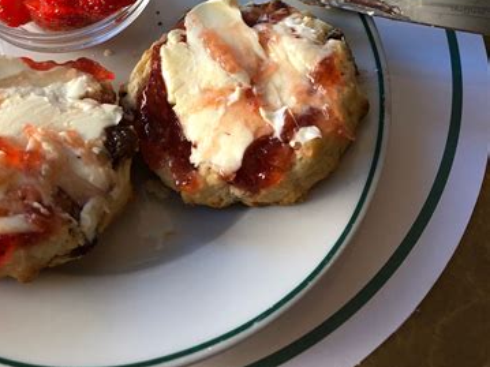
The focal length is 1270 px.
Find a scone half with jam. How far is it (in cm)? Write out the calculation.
Pixel: (245, 104)
Endpoints: (135, 123), (356, 85)
Apparent span = √((356 − 135)² + (123 − 85)²) = 224 px
Physical span ≈ 6.3 cm
Depth = focal length × physical span / apparent span = 1270 × 6.3 / 224 = 35.7 cm
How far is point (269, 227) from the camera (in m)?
0.350
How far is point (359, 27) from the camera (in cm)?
38.0
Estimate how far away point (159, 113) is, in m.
0.359
